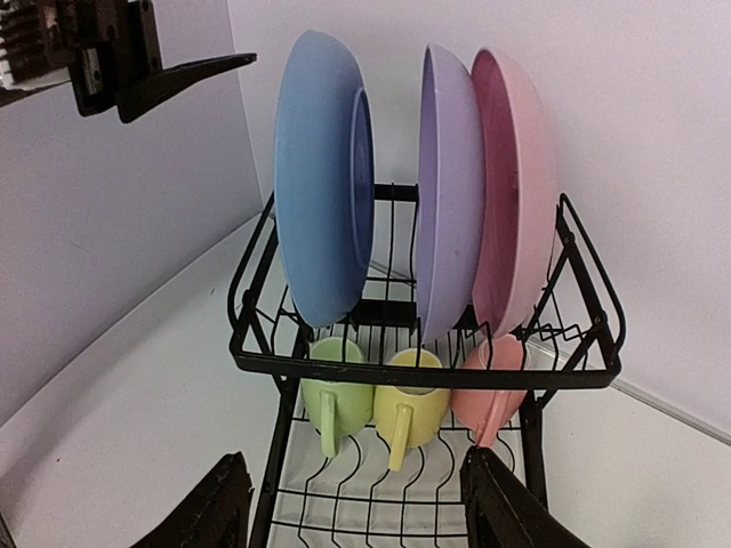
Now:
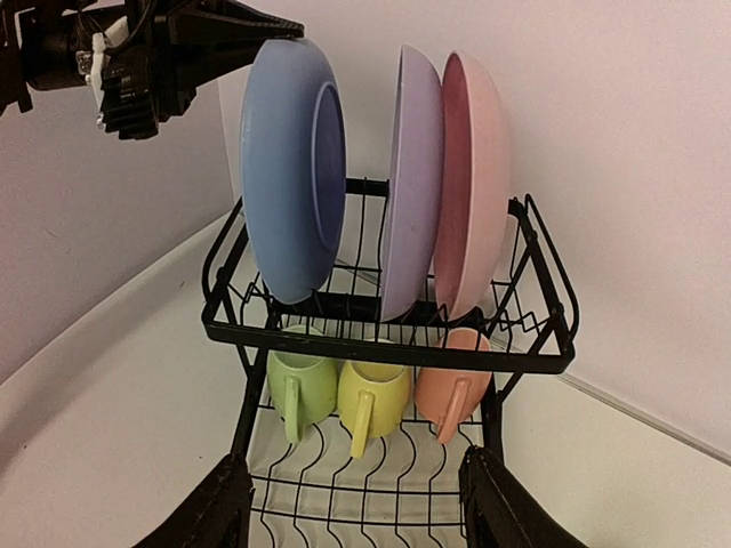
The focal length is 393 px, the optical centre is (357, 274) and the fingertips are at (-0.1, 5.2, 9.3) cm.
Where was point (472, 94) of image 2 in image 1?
[513, 101]
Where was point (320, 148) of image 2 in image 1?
[355, 165]
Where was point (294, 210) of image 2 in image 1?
[330, 231]
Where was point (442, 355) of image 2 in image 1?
[485, 377]
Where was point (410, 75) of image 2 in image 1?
[443, 79]
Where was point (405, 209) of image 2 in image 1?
[448, 232]
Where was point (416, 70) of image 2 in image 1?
[448, 72]
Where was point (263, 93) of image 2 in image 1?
[291, 99]
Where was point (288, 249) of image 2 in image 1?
[325, 273]
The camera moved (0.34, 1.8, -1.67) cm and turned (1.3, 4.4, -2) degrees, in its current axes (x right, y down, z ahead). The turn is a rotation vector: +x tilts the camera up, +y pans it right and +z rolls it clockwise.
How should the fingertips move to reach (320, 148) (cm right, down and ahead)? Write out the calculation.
Match in image 1: (355, 165)
Lens distortion: too large to triangulate
Estimated depth ≈ 22.3 cm
Right of the camera ≈ -2.2 cm
Down from the camera ≈ -7.4 cm
Offset = (right, down, depth) - fingertips = (-2.2, -7.4, 22.3) - (-0.1, 5.2, 9.3) = (-2.1, -12.6, 13.0) cm
Between the fingers? no
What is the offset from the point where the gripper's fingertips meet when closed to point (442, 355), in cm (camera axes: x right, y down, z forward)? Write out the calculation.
Match in image 1: (485, 377)
Lens distortion: too large to triangulate
Estimated depth ≈ 24.6 cm
Right of the camera ≈ 5.5 cm
Down from the camera ≈ 5.2 cm
Offset = (right, down, depth) - fingertips = (5.5, 5.2, 24.6) - (-0.1, 5.2, 9.3) = (5.6, 0.0, 15.3) cm
Between the fingers? no
